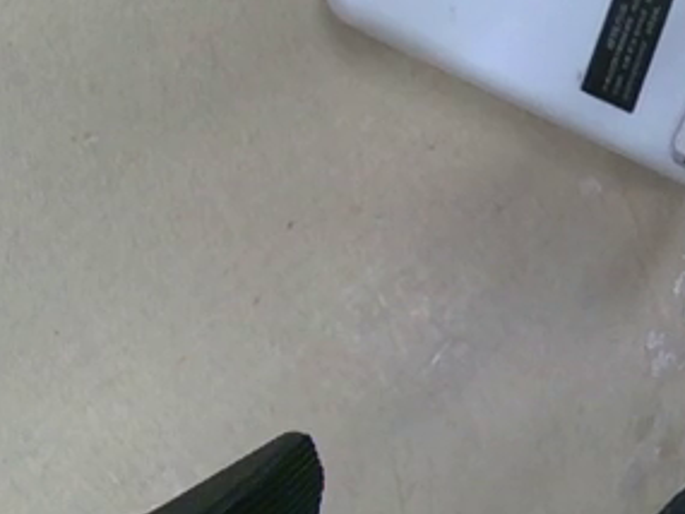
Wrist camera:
Input: Pixel x=566, y=258 vs pixel x=102, y=78: is the first one nearer the camera?
Output: no
Input: Could you figure out which of pixel x=304, y=488 and pixel x=388, y=301 is farther away?
Output: pixel x=388, y=301
Input: From pixel x=566, y=258, how far is pixel x=388, y=301? Roughly is fine.
Output: 2 inches
Input: Can you estimate how far pixel x=318, y=27 is from pixel x=462, y=500? Roughly is fine.
Output: 5 inches
Input: Now find how far pixel x=186, y=289 is from pixel x=102, y=78. Roughly is fine.
Output: 2 inches
Input: Distance of pixel x=318, y=27 from the lens? Roughly is fine.
Output: 10 inches
